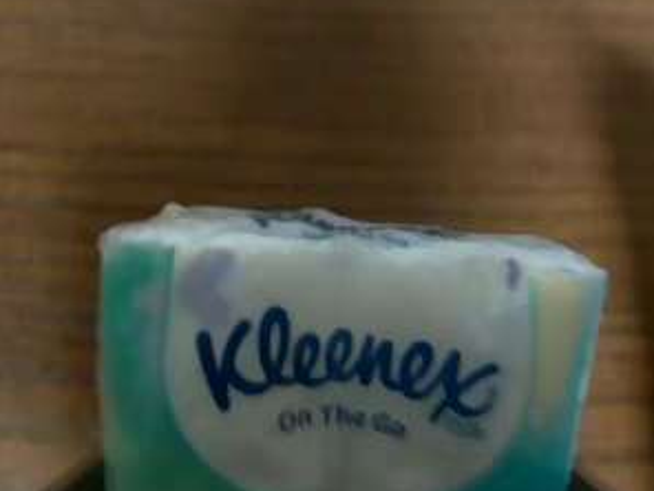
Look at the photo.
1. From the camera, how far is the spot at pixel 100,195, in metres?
0.143
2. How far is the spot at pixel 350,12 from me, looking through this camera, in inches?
6.1
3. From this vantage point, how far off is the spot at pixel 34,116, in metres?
0.143
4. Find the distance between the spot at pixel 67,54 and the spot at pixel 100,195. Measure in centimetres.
3.0
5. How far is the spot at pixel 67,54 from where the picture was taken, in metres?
0.145
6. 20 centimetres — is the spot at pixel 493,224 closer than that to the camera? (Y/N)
Y
